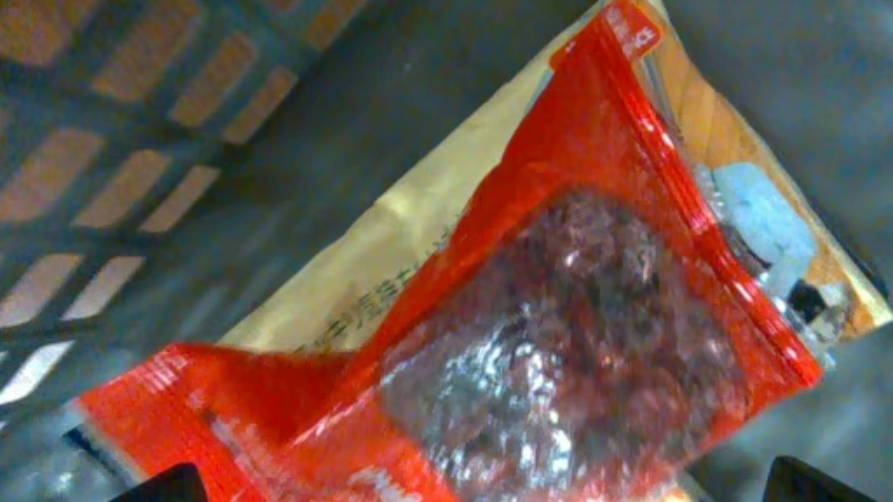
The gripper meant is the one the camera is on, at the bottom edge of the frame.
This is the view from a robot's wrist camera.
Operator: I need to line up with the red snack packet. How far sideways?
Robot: It comes to 0.022 m to the right.
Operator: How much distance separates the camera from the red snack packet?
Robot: 0.126 m.
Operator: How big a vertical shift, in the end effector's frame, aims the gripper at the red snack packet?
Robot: Jog 0.006 m up.
